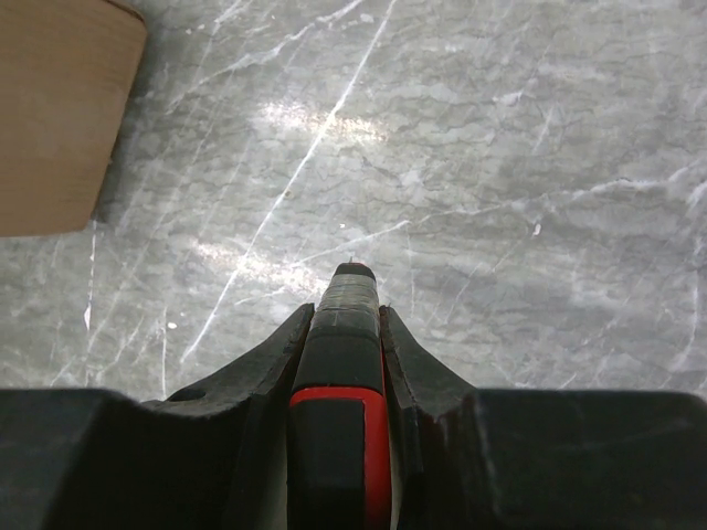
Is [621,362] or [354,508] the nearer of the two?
[354,508]

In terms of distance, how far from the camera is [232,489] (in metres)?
0.062

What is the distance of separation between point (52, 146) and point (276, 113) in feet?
0.471

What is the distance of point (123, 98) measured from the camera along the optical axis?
30.5cm

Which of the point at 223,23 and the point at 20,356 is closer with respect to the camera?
the point at 223,23

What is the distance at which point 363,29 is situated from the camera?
281 mm

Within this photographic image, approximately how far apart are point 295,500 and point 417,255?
0.776ft

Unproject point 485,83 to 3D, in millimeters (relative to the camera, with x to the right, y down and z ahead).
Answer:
(77, -112, 269)

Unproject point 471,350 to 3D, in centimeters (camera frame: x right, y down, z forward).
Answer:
(7.6, 6.1, 30.0)

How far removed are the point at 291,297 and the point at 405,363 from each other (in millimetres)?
242

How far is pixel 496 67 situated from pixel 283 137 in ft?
0.486

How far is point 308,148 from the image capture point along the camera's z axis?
30.4 cm

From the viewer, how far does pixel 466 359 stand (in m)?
0.302

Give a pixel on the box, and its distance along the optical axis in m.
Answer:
(55,110), 0.263 m

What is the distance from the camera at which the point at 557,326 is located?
0.283 meters

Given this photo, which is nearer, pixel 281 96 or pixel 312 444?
pixel 312 444

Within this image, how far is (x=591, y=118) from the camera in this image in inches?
10.14

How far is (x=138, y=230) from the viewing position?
352 mm
